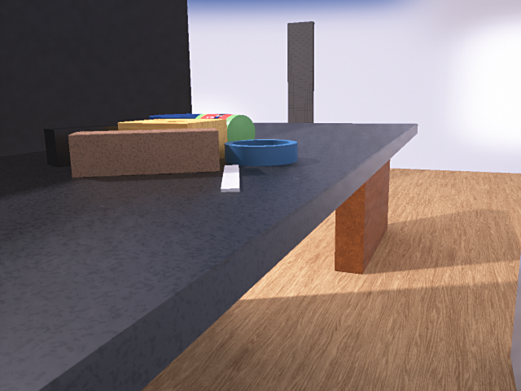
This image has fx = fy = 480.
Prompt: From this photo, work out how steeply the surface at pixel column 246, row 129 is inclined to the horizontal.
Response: 90°

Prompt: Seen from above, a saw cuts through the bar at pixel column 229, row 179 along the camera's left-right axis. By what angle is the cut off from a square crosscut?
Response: 3°

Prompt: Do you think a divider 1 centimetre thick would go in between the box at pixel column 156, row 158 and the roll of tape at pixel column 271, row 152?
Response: yes

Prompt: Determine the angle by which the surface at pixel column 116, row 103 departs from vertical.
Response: 0°

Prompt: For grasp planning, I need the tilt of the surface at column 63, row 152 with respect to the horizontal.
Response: 90°

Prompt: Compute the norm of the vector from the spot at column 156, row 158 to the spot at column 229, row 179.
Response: 11 centimetres

